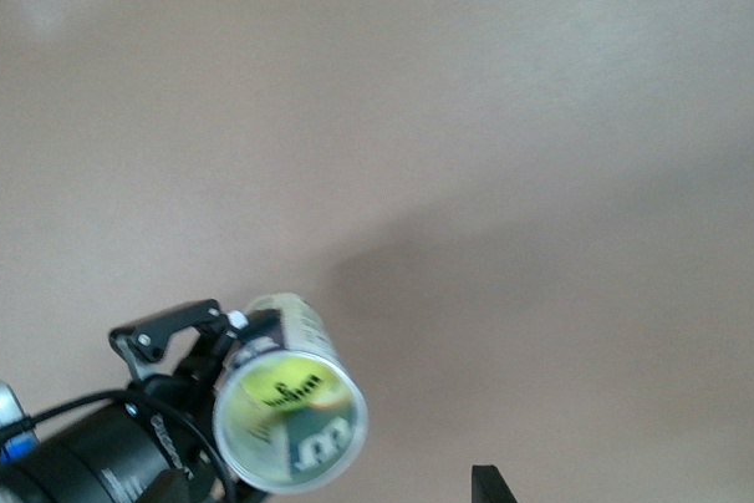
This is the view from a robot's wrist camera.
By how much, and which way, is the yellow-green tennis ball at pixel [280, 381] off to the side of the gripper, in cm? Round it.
Left: 3 cm
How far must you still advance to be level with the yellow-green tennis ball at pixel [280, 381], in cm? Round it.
Around 10 cm
